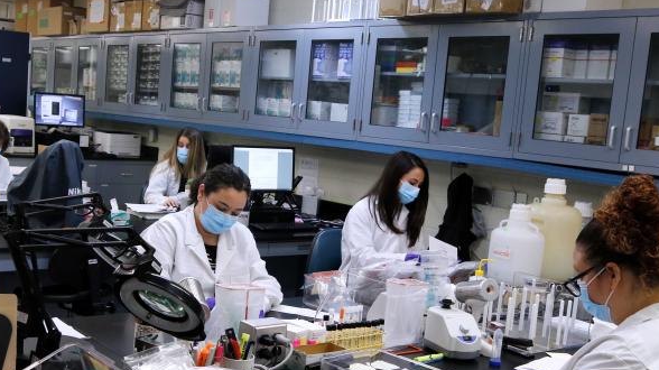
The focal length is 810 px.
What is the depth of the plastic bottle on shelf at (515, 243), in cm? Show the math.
Opposite edges: (515, 203), (515, 285)
Actual size ~ 27.8 cm
Size in the image = 285 - 203 = 82 px
Depth = focal length * actual size / size in the image = 810 * 27.8 / 82 = 274.6 cm
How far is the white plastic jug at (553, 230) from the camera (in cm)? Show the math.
Opposite edges: (548, 178), (566, 279)
Actual size ~ 35.7 cm
Size in the image = sqrt((566 - 548)**2 + (279 - 178)**2) = 103 px
Depth = focal length * actual size / size in the image = 810 * 35.7 / 103 = 280.7 cm
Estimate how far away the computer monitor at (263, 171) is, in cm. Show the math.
Opposite edges: (232, 162), (294, 162)
Actual size ~ 38.0 cm
Size in the image = 294 - 232 = 62 px
Depth = focal length * actual size / size in the image = 810 * 38.0 / 62 = 496.5 cm
